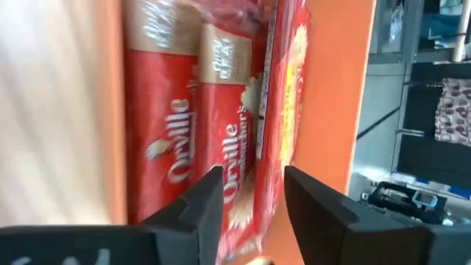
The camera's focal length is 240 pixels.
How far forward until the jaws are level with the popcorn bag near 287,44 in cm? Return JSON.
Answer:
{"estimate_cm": 5.3}
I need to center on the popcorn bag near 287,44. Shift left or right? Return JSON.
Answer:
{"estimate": "right"}
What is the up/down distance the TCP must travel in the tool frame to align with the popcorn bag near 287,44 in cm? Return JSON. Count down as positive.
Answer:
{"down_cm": -5.6}
